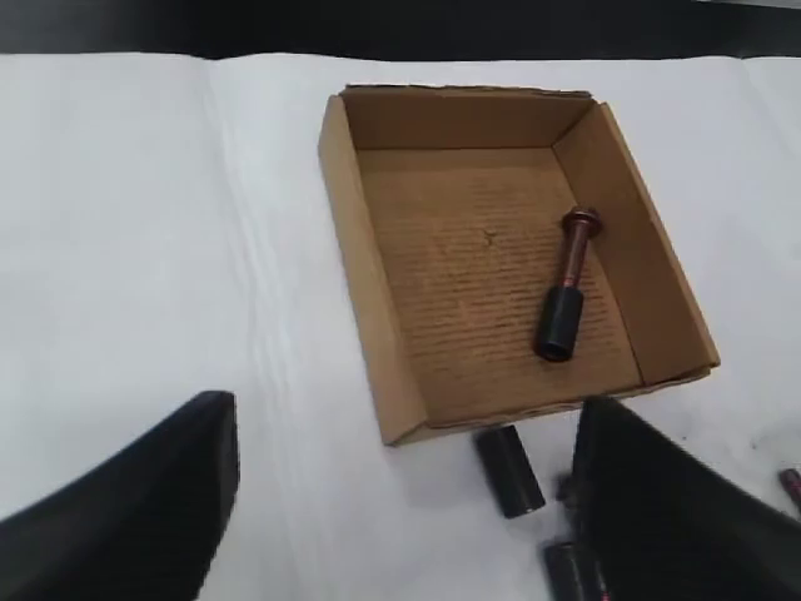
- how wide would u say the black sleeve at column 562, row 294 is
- 2 cm
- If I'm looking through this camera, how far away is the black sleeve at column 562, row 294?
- 30 cm
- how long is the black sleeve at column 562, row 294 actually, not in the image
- 4 cm
